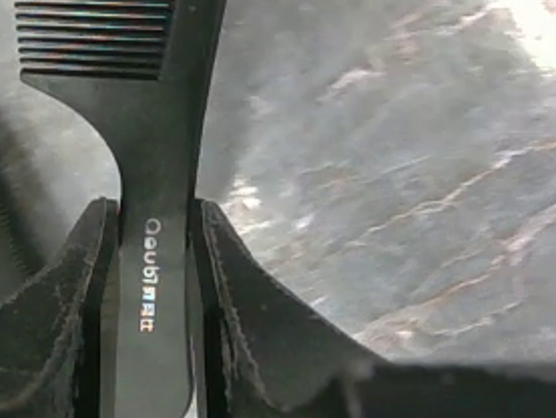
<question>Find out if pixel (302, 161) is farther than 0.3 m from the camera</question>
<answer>No</answer>
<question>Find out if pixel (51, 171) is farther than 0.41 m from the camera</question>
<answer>No</answer>
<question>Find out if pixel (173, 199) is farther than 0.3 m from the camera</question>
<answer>No</answer>
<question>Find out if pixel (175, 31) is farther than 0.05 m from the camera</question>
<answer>Yes</answer>
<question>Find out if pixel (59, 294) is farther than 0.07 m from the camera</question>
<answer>Yes</answer>
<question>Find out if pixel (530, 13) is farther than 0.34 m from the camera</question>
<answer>No</answer>
